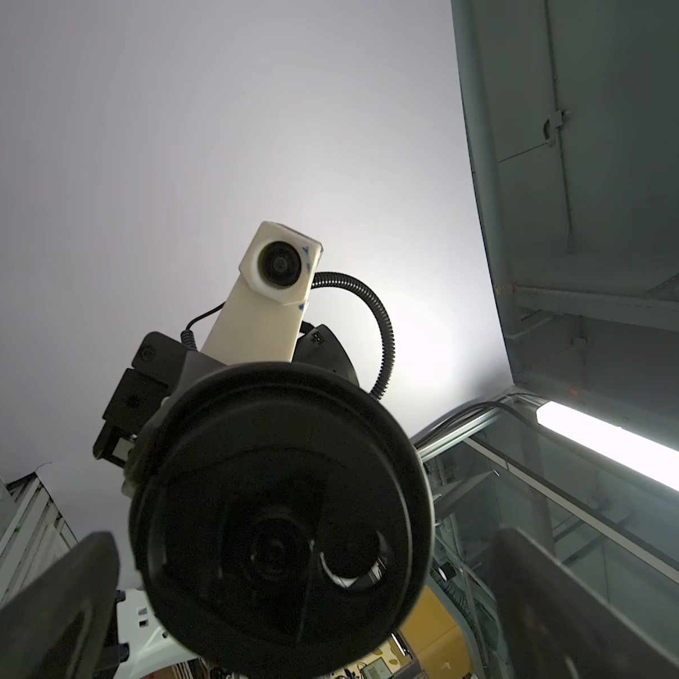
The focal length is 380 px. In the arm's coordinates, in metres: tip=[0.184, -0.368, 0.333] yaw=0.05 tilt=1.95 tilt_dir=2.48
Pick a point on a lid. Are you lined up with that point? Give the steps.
Lid: pixel (280, 530)
Going straight down, the gripper lands at: (291, 555)
Offset right in the picture: about -0.006 m
Offset up in the picture: about 0.002 m
Picture right, in the arm's axes = (cos(yaw), sin(yaw)) = (cos(0.05), sin(0.05)) = (0.999, 0.050)
Picture up, in the arm's axes = (-sin(yaw), cos(yaw)) = (-0.050, 0.999)
Move = offset right * picture right + offset up * picture up = -0.006 * (0.999, 0.050) + 0.002 * (-0.050, 0.999) = (-0.006, 0.002) m
Goal = tip + move = (0.184, -0.368) + (-0.006, 0.002) = (0.178, -0.366) m
Length of the move = sqrt((-0.006)^2 + 0.002^2) = 0.006 m
Lined up (within 0.02 m)? 0.006 < 0.02, so yes
